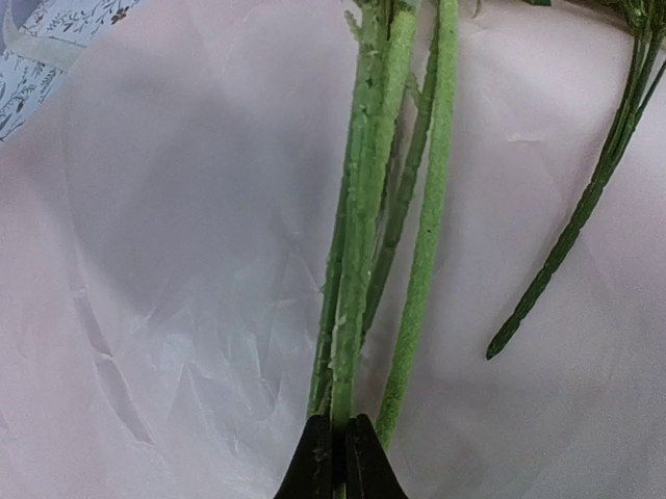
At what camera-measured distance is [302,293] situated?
12.3cm

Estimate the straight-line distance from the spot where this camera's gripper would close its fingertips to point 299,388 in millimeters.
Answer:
27

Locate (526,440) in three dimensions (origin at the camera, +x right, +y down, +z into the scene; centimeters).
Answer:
(6.7, 6.7, 9.9)

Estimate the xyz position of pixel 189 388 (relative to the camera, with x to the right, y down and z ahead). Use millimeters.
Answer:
(-57, 55, 124)

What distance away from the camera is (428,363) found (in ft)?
0.37

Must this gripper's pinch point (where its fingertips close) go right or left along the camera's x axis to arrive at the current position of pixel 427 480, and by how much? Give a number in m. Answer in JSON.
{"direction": "right", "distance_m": 0.031}

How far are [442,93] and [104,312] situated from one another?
170 millimetres

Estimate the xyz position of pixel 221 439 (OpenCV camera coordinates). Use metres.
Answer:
(-0.044, 0.073, 0.118)

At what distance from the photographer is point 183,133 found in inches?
5.80

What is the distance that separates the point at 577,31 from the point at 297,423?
7.96 inches

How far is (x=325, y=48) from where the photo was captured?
0.463ft

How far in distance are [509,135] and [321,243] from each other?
81 millimetres

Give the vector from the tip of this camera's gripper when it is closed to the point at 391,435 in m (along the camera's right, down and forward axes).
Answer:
(0.018, 0.012, 0.015)

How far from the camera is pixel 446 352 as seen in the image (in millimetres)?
111

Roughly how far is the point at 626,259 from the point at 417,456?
10.5 centimetres

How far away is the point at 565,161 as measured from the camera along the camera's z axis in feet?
0.36

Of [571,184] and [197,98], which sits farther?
[197,98]

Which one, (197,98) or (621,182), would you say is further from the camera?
(197,98)

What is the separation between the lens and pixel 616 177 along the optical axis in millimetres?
105

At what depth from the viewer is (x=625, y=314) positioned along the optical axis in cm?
9.8

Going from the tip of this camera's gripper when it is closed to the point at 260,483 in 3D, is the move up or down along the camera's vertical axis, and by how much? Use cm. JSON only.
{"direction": "down", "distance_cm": 3.7}

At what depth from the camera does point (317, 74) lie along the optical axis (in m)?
0.14

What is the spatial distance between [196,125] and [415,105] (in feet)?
0.32

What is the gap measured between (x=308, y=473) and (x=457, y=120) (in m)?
0.12

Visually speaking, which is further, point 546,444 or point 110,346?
point 110,346
